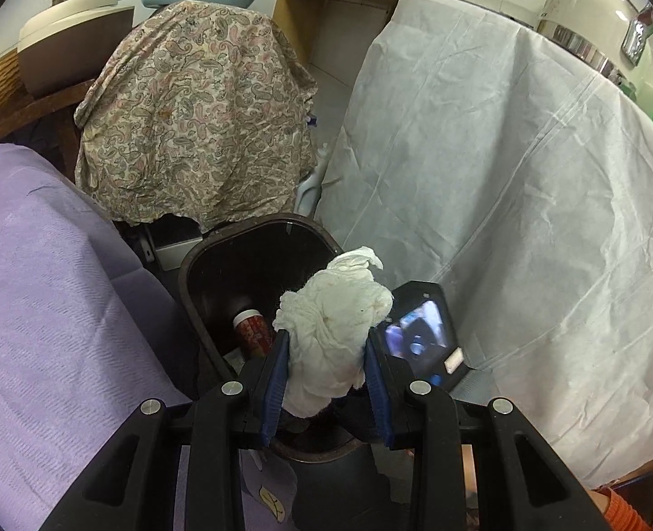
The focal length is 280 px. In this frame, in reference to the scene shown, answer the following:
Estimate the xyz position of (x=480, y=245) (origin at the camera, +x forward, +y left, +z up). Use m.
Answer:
(0.314, -0.196, 0.026)

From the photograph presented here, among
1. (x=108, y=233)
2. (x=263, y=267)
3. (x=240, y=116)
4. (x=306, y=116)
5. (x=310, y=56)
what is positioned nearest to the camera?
(x=108, y=233)

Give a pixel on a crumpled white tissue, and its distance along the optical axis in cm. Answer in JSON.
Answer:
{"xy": [333, 324], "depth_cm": 11.7}

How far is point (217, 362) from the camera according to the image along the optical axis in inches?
9.83

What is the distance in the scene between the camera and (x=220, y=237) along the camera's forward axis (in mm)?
339

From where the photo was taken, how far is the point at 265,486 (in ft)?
0.54

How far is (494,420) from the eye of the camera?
2.27 inches

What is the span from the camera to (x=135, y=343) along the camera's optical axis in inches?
4.53

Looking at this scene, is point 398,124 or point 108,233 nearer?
point 108,233

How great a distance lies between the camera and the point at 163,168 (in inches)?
20.47

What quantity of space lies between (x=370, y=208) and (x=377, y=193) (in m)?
0.03

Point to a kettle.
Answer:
[598, 11]

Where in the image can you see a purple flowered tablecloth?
[45,324]

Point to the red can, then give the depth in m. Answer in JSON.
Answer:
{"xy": [253, 329], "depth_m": 0.484}

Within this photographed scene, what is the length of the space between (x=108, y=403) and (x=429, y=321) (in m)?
0.21

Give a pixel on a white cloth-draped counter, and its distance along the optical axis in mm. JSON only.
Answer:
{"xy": [507, 187], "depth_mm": 259}

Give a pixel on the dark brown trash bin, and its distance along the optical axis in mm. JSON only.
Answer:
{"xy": [253, 238], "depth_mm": 376}

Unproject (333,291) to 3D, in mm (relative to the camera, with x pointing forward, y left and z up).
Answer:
(126, -3, -12)

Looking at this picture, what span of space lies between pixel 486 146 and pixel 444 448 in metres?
0.34

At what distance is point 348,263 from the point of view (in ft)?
0.47

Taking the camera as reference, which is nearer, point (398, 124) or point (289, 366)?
point (289, 366)

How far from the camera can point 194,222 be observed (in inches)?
27.92

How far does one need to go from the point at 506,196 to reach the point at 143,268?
383 millimetres
